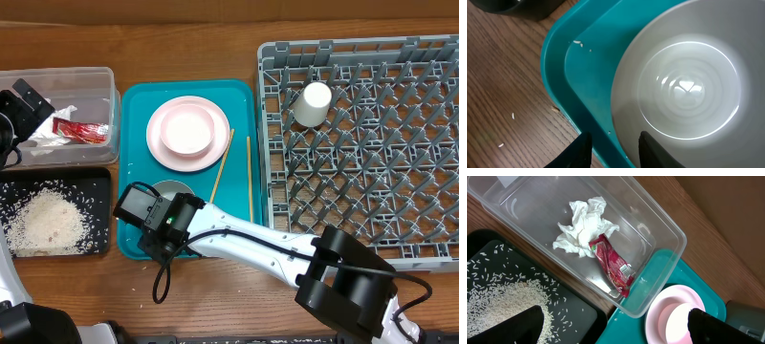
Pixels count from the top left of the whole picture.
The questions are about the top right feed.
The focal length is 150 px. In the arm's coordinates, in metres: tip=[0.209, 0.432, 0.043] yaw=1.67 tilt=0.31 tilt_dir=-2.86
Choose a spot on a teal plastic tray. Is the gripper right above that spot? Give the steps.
Teal plastic tray: at (589, 60)
Where the gripper would land: (617, 115)
Error right in the picture ≈ -0.026 m
Error up in the picture ≈ 0.050 m
Picture right, in the arm's axes = (cos(yaw), sin(yaw)) = (cos(1.67), sin(1.67)) = (-0.099, 0.995)
Picture up, in the arm's axes = (-sin(yaw), cos(yaw)) = (-0.995, -0.099)
Move = error right × picture right + error up × picture up = -0.026 × (-0.099, 0.995) + 0.050 × (-0.995, -0.099) = (-0.047, -0.031) m
Target = tip + move = (0.209, 0.432) + (-0.047, -0.031) = (0.162, 0.401) m
Length of the move = √((-0.047)² + (-0.031)²) = 0.056 m
Lined up (within 0.02 m)? 0.056 ≥ 0.02, so no
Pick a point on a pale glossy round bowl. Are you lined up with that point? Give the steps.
Pale glossy round bowl: at (686, 89)
Where the gripper would land: (617, 115)
Error right in the picture ≈ 0.059 m
Error up in the picture ≈ 0.026 m
Picture right, in the arm's axes = (cos(yaw), sin(yaw)) = (cos(1.67), sin(1.67)) = (-0.099, 0.995)
Picture up, in the arm's axes = (-sin(yaw), cos(yaw)) = (-0.995, -0.099)
Move = error right × picture right + error up × picture up = 0.059 × (-0.099, 0.995) + 0.026 × (-0.995, -0.099) = (-0.032, 0.056) m
Target = tip + move = (0.209, 0.432) + (-0.032, 0.056) = (0.177, 0.488) m
Length of the move = √((-0.032)² + 0.056²) = 0.064 m
Lined up (within 0.02 m)? 0.064 ≥ 0.02, so no
